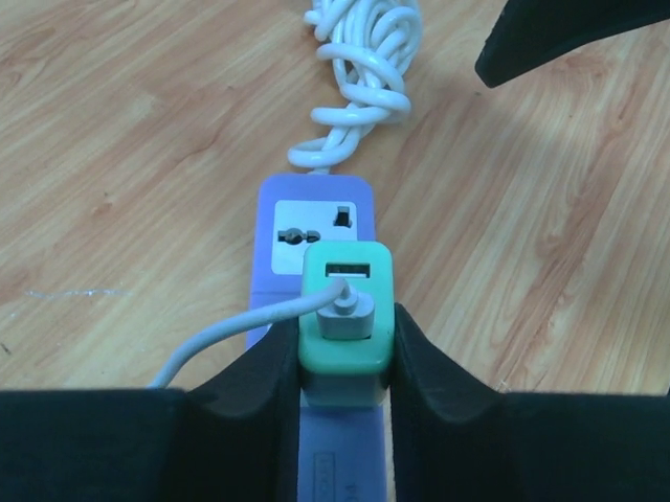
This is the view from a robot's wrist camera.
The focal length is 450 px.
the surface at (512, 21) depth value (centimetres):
11.4
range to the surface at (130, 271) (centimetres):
20.6
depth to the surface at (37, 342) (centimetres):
19.0
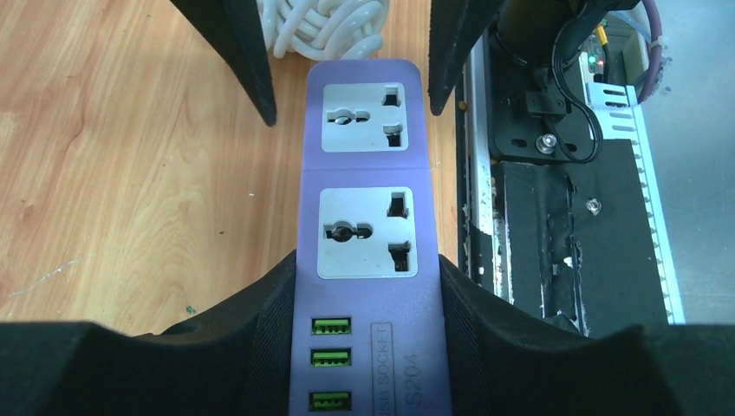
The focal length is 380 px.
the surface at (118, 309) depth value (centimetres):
20.8
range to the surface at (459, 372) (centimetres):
10.7
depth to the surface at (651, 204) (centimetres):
25.2
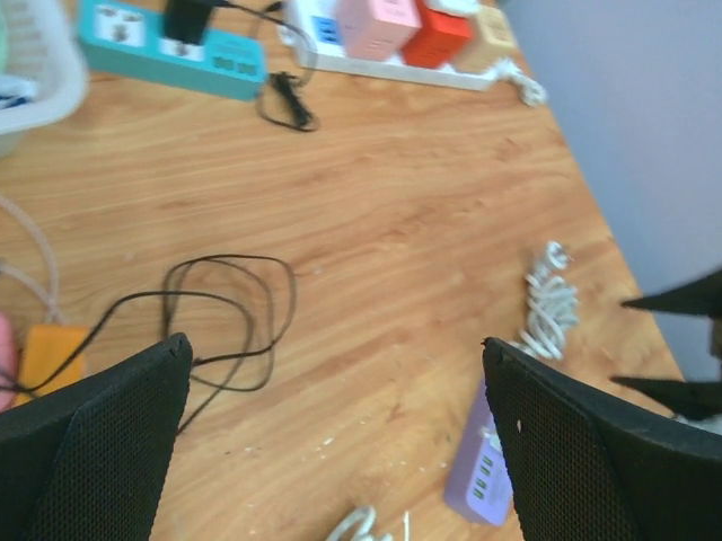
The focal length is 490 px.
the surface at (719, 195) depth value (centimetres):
70.5
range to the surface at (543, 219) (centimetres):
68.0
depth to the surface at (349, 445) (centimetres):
41.7
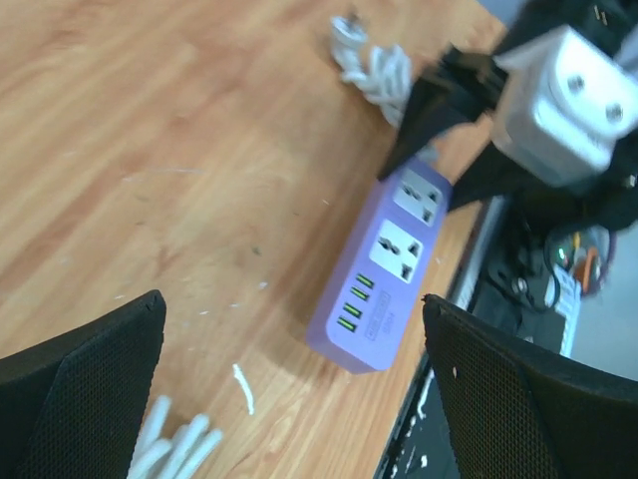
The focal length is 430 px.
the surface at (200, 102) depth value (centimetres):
33.7
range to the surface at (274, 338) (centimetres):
30.0
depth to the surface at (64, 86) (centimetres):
29.3
